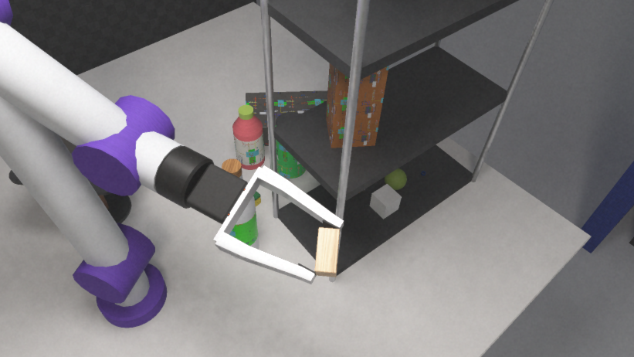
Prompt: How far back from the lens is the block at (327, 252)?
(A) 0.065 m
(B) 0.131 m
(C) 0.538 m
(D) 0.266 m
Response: C

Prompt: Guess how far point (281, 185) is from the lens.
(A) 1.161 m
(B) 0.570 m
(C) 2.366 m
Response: B

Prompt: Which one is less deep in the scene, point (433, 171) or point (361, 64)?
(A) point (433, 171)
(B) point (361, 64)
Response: B

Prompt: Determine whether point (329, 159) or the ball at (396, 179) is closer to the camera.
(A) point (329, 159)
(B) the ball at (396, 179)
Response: A

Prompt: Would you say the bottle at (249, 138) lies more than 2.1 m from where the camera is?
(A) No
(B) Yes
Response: A

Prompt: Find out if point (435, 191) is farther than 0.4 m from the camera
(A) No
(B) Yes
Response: B

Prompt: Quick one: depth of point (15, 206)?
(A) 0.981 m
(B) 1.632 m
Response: A

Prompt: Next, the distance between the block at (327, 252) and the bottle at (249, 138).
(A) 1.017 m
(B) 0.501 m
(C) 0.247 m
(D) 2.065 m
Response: B

